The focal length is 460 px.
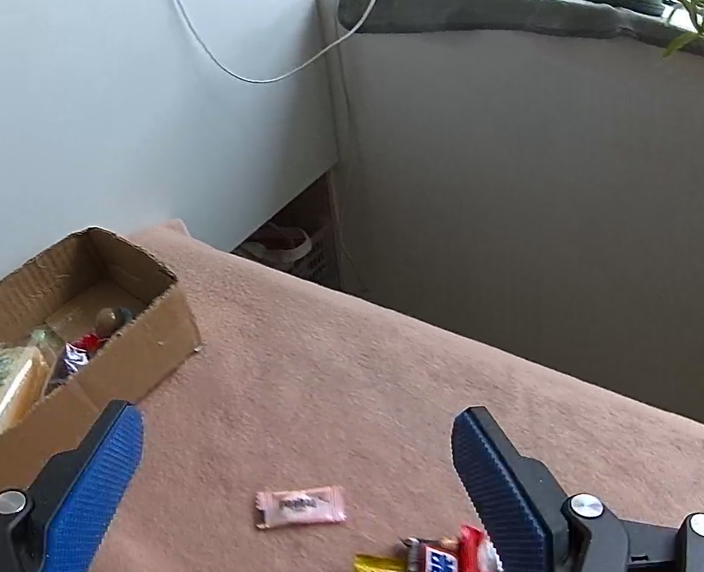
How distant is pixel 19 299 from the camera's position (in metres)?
0.342

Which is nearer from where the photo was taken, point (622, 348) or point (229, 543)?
point (229, 543)

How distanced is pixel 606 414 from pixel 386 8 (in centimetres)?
60.6

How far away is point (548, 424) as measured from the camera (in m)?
0.269

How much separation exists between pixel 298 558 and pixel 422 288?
0.723m

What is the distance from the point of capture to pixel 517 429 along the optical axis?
0.885ft

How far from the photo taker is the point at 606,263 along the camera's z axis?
65.1 cm

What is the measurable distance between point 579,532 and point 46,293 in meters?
0.440

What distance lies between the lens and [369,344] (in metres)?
0.332

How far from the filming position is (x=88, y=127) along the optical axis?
1.307ft

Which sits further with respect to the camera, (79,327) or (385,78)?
(385,78)

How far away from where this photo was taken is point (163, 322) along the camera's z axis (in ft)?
0.968

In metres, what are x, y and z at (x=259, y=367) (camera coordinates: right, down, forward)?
(-0.065, 0.059, 0.323)

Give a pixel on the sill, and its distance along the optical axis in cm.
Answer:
(541, 0), 48.7 cm

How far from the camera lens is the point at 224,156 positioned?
1.932 feet

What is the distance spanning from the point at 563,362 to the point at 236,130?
0.698 meters

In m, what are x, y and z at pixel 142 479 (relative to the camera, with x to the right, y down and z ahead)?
(-0.130, 0.125, 0.255)

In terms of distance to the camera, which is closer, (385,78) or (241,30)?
(241,30)
